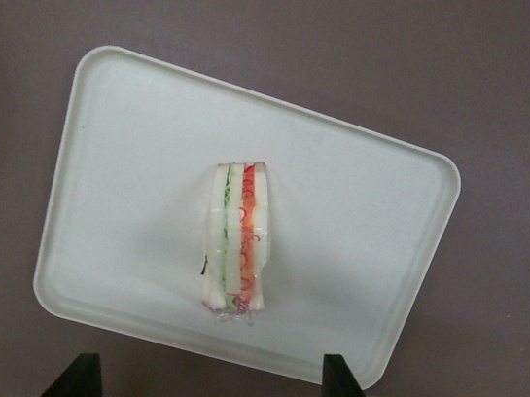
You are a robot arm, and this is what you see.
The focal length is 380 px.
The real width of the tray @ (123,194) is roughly 26.9 cm.
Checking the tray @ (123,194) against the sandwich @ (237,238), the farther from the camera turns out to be the tray.
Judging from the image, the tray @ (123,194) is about 38.7 cm long.
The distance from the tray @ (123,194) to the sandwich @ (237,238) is 13.3 cm.
